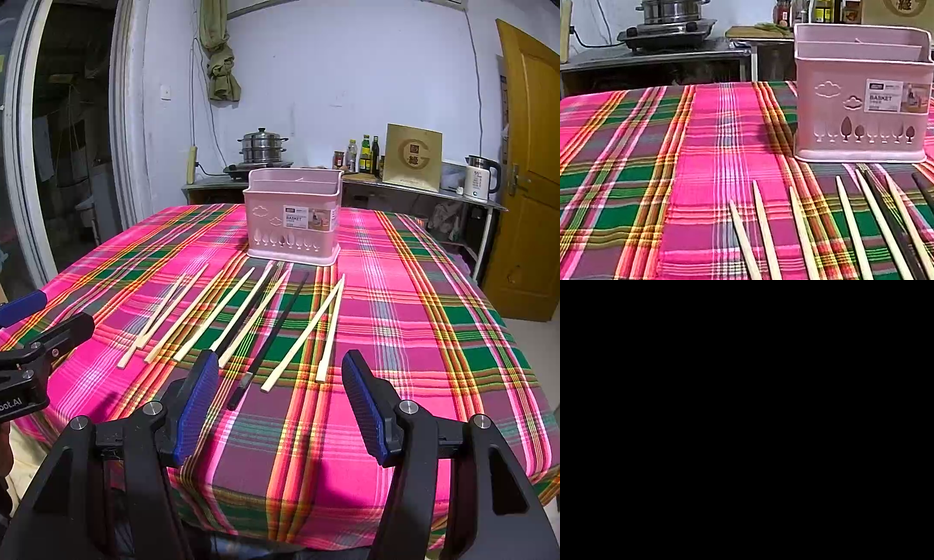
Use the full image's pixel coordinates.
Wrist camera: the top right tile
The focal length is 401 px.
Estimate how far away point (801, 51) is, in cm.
41.5
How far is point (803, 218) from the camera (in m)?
0.316
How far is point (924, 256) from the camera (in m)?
0.265
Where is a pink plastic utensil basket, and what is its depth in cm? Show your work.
Location: (861, 94)
Edge pixels: (796, 93), (931, 93)
Size in pixels = 931 - 796 = 135 px
True size ≈ 13.8 cm
Distance = focal length * true size / size in pixels = 401 * 13.8 / 135 = 41.0 cm
